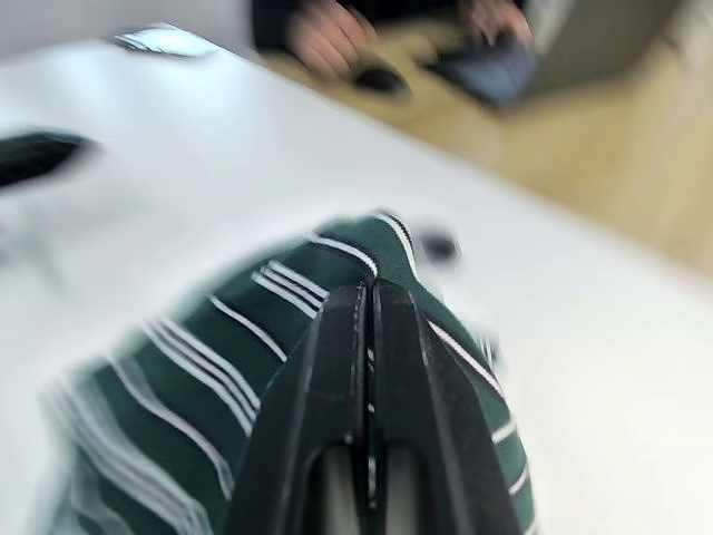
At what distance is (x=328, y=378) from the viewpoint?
0.060m

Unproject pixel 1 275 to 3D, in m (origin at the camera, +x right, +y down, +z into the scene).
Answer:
(-0.289, -0.008, 0.270)

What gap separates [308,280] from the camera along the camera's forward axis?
0.372 ft

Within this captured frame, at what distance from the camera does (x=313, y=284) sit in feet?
0.365

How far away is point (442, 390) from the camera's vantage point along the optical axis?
2.32 inches

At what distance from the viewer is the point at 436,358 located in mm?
63

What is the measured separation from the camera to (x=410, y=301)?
7.8 centimetres

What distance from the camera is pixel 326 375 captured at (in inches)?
2.40

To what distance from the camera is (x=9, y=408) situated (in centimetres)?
19.7

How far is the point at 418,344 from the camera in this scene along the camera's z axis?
6.5cm
